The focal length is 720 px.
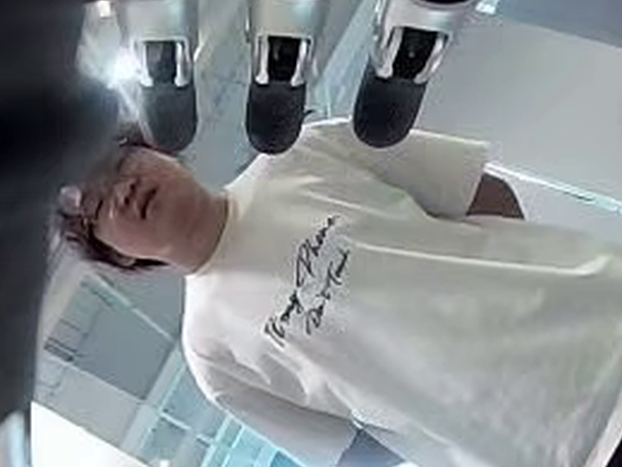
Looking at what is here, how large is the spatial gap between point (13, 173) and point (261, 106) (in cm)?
13.4

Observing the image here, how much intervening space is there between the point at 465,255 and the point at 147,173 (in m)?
0.383

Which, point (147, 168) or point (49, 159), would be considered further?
point (147, 168)

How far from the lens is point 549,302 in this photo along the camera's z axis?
86.1 cm

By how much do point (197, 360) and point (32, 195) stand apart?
89.6 cm

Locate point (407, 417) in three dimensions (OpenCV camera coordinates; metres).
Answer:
(0.111, 0.218, 0.869)

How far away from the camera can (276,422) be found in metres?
0.930

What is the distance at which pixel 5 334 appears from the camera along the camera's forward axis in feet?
0.220

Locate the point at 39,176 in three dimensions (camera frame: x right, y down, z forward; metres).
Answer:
(-0.024, -0.005, 0.063)

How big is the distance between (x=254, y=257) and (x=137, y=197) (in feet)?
0.538

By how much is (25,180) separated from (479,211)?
93.1 centimetres

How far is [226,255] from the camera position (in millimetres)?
901

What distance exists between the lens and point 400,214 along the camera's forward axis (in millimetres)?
916

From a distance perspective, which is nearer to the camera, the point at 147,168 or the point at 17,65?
the point at 17,65

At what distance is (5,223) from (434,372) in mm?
826

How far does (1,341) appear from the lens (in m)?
0.067

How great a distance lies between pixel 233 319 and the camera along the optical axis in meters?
0.893

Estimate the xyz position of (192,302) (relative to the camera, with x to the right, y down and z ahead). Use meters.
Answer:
(-0.152, 0.090, 0.918)

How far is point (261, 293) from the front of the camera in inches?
34.81

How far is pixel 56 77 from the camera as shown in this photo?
0.061m
